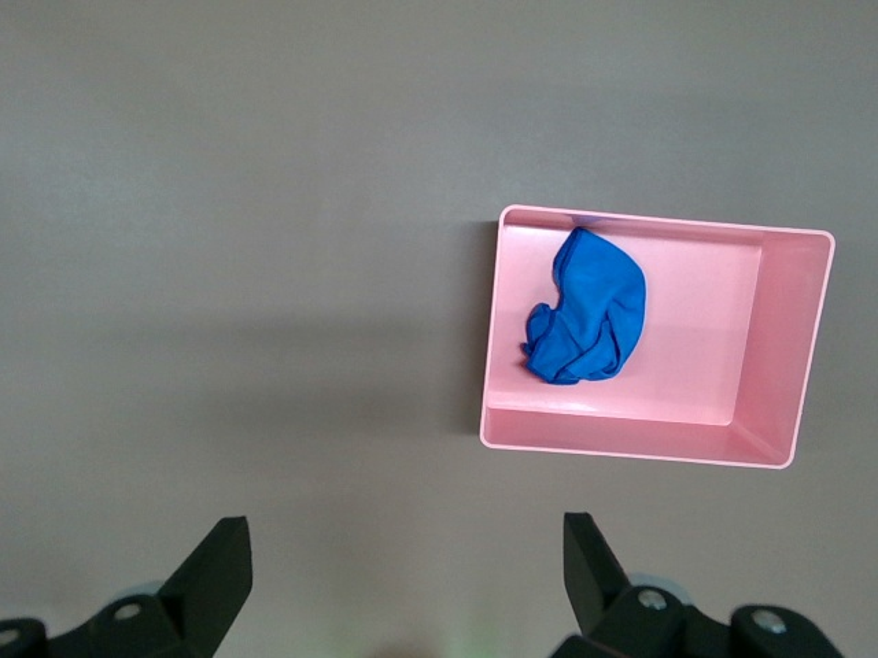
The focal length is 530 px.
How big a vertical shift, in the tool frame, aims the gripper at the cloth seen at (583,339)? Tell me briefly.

Roughly 0.003 m up.

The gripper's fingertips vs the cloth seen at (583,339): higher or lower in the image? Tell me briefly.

In the image, the gripper's fingertips appear lower than the cloth seen at (583,339).

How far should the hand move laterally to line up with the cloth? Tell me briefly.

Should be 0.168 m right.

